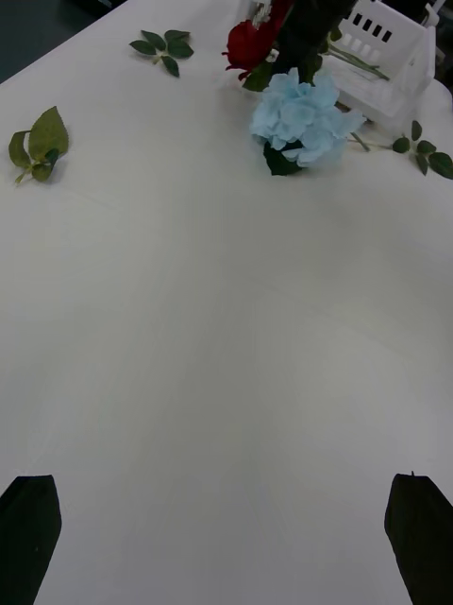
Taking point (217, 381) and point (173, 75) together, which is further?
point (173, 75)

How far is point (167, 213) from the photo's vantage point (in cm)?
46.3

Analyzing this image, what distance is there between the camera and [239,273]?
45.1 cm

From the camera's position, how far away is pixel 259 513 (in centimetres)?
32.8

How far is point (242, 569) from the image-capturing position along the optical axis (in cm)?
30.4

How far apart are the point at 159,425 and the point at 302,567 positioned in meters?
0.174

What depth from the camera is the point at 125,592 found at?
0.898 feet

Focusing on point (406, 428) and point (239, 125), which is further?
point (239, 125)

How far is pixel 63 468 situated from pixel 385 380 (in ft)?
1.170

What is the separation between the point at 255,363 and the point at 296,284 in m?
0.129

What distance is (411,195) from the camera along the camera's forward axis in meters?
0.657

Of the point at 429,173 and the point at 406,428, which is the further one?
the point at 429,173

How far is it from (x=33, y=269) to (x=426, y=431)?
0.468m

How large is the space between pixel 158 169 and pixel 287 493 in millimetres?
414

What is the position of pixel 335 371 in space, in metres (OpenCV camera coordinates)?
(0.128, 0.079, 0.426)

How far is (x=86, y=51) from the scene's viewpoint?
1.865 feet

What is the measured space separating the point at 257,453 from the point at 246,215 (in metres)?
0.304

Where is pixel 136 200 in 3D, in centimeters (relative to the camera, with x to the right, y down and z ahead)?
(-10.9, -12.6, 45.7)

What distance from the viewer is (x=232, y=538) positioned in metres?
0.312

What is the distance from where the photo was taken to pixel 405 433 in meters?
0.415

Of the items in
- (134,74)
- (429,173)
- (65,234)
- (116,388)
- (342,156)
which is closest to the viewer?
(116,388)

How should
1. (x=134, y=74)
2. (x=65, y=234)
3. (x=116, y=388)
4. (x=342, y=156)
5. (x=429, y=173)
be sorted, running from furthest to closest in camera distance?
1. (x=429, y=173)
2. (x=342, y=156)
3. (x=134, y=74)
4. (x=65, y=234)
5. (x=116, y=388)

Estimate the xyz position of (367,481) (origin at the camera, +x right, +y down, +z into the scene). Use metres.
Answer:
(0.146, 0.182, 0.374)
